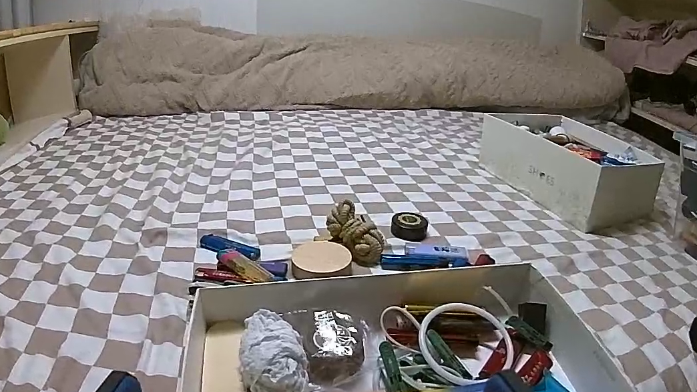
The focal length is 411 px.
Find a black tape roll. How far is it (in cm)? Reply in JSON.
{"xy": [411, 225], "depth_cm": 51.7}
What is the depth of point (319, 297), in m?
0.340
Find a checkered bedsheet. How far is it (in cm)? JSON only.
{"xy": [13, 280], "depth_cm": 38.3}
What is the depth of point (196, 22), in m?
1.167
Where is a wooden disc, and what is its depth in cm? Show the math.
Position in the image: (322, 259)
Edges: (290, 261), (351, 256)
Size in pixels = √((351 - 290)² + (261 - 256)²) = 61 px
Actual size ≈ 6.7 cm
Depth = focal length · actual size / size in pixels = 411 · 6.7 / 61 = 45.1 cm
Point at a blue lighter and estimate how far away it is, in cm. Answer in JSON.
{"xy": [230, 245], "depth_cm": 49.0}
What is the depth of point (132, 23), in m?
1.099
